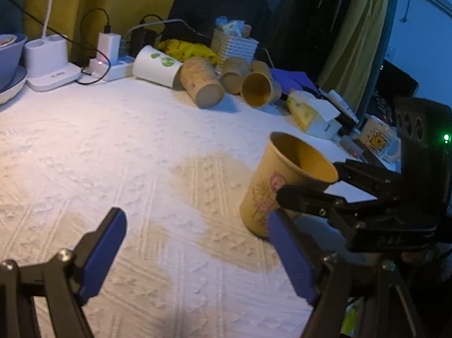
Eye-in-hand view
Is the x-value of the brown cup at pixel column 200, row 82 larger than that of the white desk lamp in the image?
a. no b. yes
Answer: b
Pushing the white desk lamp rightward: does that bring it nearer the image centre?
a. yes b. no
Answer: a
